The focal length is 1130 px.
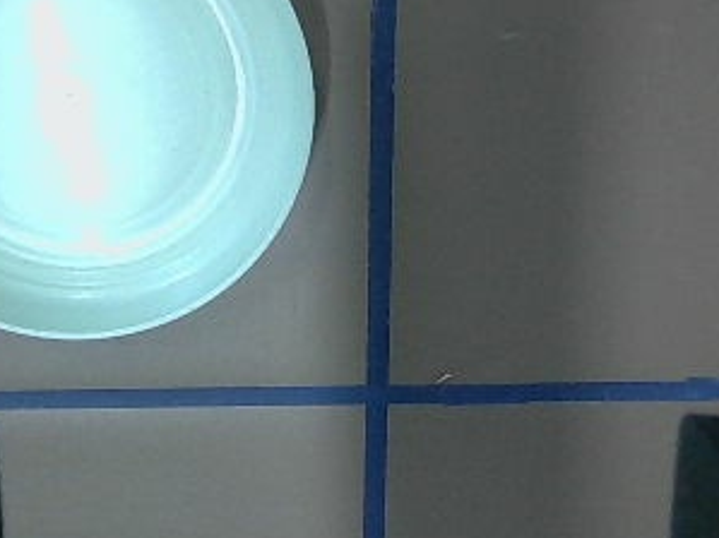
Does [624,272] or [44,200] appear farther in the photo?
[624,272]

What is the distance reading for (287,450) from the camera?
0.524 m

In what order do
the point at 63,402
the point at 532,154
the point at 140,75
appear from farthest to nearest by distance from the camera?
the point at 63,402
the point at 532,154
the point at 140,75

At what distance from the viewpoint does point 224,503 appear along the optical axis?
0.534 metres

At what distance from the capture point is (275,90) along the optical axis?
43.4cm

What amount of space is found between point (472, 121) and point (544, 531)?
0.680 feet

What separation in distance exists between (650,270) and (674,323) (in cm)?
2.9

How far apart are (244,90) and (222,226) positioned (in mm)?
58

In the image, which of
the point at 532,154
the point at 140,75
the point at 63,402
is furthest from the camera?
the point at 63,402

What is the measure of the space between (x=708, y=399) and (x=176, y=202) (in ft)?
0.832

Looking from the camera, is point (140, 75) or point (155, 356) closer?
point (140, 75)

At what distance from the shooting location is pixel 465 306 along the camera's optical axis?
499mm

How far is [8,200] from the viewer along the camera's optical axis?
1.490ft

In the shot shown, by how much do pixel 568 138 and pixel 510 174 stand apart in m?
0.027

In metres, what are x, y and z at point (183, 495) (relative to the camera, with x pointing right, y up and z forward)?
(-0.082, -0.106, 0.531)

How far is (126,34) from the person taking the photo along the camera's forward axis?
16.93 inches

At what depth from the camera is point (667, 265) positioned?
496 millimetres

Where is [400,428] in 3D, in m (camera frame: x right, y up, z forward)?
(0.018, -0.072, 0.523)

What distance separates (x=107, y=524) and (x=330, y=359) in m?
0.137

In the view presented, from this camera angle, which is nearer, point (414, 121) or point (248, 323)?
point (414, 121)

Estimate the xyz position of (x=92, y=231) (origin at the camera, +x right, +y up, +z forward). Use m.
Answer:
(-0.111, 0.015, 0.462)

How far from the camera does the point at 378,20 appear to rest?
0.443 m

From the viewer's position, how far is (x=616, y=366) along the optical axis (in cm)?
51.6
